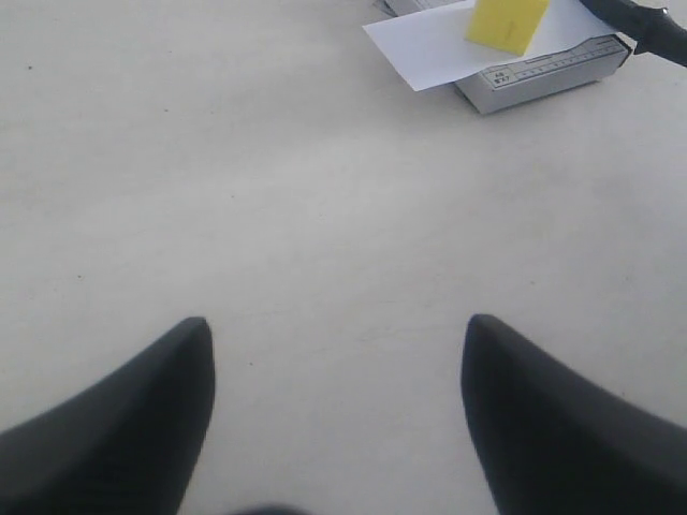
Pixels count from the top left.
To line up with the paper at 425,45, the gripper must shift right.
Along the gripper's pointing direction, the paper at 425,45 lies ahead of the fingertips by 43.1cm.
